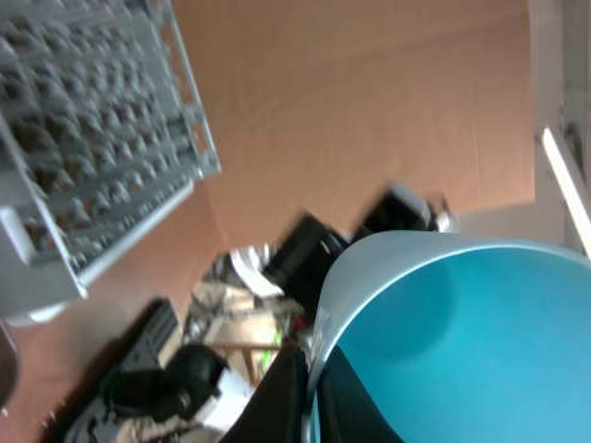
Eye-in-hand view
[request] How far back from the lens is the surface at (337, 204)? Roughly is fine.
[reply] 39in.
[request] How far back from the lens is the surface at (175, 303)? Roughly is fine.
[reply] 31in.
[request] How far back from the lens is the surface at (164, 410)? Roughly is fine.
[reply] 19in.
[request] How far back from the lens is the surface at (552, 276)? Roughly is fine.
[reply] 4in.
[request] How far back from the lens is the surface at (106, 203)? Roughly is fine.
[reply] 24in.
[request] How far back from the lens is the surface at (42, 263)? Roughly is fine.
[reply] 16in.
